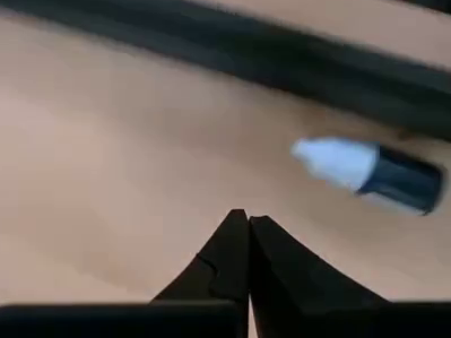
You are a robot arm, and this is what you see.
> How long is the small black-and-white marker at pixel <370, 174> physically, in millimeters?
Looks like 50mm.
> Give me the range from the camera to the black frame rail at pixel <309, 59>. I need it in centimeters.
Depth: 11.6cm.
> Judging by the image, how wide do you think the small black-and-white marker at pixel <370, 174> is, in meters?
It's about 0.018m across.
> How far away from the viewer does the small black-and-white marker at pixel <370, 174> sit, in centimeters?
Its depth is about 11.9cm.
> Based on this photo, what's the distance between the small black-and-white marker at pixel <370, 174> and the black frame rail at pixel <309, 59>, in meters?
They're about 0.042m apart.
